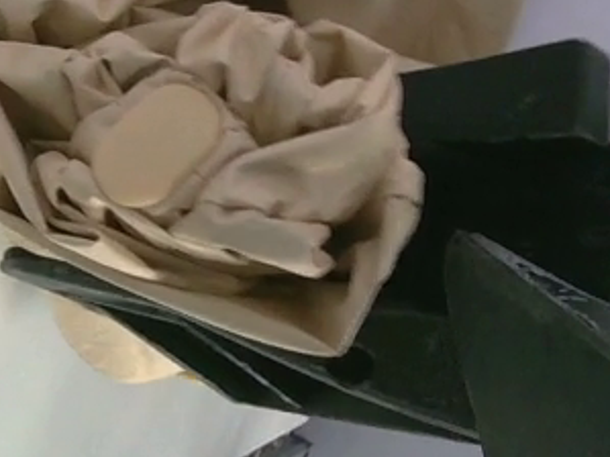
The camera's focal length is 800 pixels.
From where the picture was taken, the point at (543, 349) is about 10.9 centimetres away.
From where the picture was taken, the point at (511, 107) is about 16.9 centimetres away.
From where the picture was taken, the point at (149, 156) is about 12.0 centimetres away.
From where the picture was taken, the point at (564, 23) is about 86.1 centimetres away.
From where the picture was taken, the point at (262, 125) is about 12.8 centimetres away.
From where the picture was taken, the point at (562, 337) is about 10.4 centimetres away.
